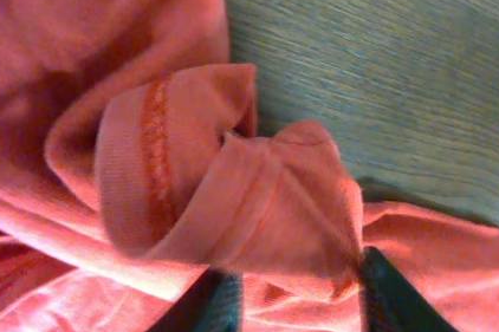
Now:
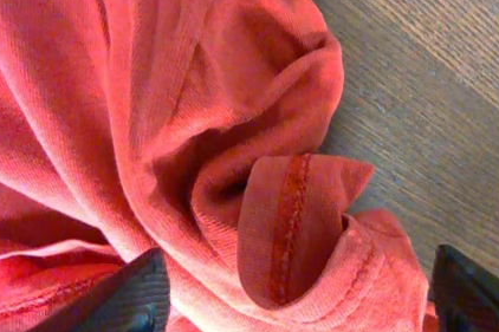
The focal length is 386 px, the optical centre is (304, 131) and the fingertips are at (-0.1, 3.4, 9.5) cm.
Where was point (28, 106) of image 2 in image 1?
out of view
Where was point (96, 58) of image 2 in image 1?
out of view
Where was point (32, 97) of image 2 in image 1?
out of view
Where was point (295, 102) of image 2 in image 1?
[163, 19]
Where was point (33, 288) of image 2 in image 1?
out of view
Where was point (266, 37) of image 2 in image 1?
out of view
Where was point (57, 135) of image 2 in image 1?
out of view
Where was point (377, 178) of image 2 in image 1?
[305, 89]
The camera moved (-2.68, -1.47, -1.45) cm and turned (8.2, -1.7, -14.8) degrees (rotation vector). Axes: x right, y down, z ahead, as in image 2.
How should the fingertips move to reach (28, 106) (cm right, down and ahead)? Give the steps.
Same point in image 1: out of view, so can't triangulate
Depth by eye ≈ 11.7 cm
Right of the camera = (x - centre x) × depth / focal length = (28 - 304) × 11.7 / 386 = -8.4 cm
Down from the camera = (y - centre y) × depth / focal length = (106 - 131) × 11.7 / 386 = -0.8 cm
Offset = (right, down, depth) - fingertips = (-8.4, -0.8, 11.7) - (-0.1, 3.4, 9.5) = (-8.3, -4.2, 2.2) cm
Between the fingers? no
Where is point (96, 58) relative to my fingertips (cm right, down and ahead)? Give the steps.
Same point in image 1: out of view, so can't triangulate
Depth by eye ≈ 12.4 cm
Right of the camera = (x - centre x) × depth / focal length = (96 - 304) × 12.4 / 386 = -6.7 cm
Down from the camera = (y - centre y) × depth / focal length = (58 - 131) × 12.4 / 386 = -2.3 cm
Offset = (right, down, depth) - fingertips = (-6.7, -2.3, 12.4) - (-0.1, 3.4, 9.5) = (-6.6, -5.7, 2.9) cm
Between the fingers? no
